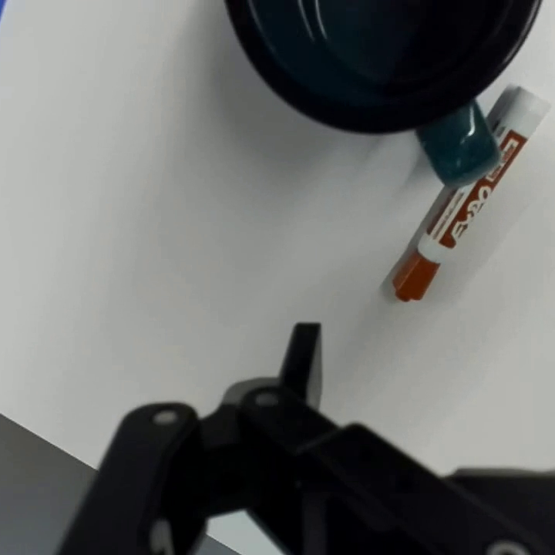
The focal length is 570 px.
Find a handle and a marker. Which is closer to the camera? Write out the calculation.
Handle: at (459, 151), depth ≈ 20.2 cm
Marker: at (465, 220), depth ≈ 27.7 cm
Compare the depths: 20.2 < 27.7
Closer to the camera: handle
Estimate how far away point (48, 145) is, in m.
0.31
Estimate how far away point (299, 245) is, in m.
0.31
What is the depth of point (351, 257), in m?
0.31
